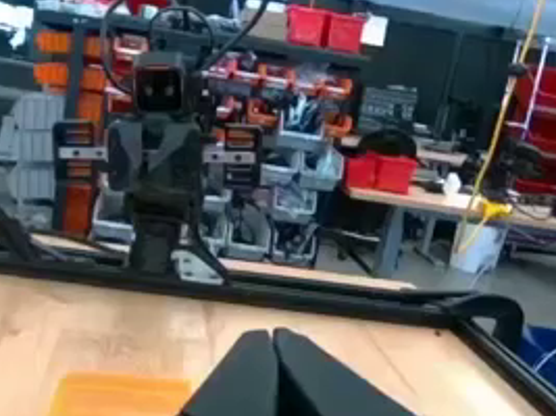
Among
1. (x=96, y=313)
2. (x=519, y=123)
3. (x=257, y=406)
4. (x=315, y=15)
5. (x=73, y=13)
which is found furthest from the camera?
(x=519, y=123)

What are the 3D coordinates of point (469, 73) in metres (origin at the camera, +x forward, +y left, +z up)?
(4.307, -1.153, 0.815)

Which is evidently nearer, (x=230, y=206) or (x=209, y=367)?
(x=209, y=367)

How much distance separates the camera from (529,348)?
107.15 inches

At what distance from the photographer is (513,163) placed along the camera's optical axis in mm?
2641

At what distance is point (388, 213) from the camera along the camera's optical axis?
2.589m

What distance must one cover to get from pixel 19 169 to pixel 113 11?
0.729 m

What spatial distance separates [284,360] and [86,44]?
2573 millimetres

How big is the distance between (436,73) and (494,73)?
1.195 feet

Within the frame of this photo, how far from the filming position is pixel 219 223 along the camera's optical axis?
89.56 inches

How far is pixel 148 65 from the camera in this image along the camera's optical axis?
1.944 ft

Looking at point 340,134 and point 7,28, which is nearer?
point 340,134

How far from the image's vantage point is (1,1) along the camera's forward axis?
14.722ft

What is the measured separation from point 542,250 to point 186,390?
167.86 inches

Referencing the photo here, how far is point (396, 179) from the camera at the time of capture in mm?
2445

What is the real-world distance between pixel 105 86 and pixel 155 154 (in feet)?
6.589

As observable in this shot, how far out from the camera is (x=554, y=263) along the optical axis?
4546 millimetres

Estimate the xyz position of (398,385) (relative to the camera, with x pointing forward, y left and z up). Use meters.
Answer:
(0.624, -0.109, -0.164)

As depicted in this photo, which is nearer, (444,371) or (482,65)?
(444,371)

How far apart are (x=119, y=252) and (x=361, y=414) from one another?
0.751 meters

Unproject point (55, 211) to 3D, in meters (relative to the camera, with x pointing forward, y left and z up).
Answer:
(2.487, 0.851, -0.012)

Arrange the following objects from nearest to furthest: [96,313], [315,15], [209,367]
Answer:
[209,367]
[96,313]
[315,15]

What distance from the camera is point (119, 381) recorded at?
513mm
